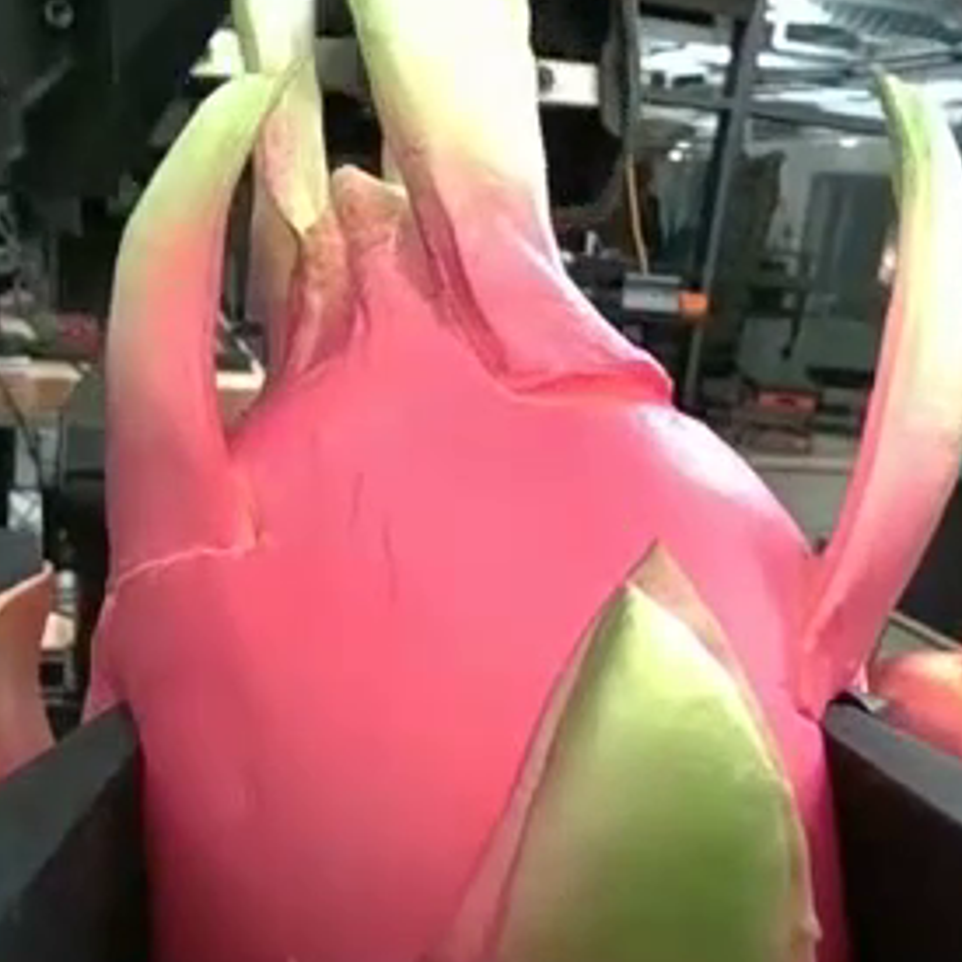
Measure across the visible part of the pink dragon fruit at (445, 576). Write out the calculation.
True size ≈ 7.0 cm
Edge pixels: (116, 565), (895, 593)
Size in pixels = √((895 − 116)² + (593 − 565)²) = 780 px
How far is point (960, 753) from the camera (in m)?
0.348
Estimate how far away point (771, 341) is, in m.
4.954
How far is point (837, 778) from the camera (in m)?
0.091
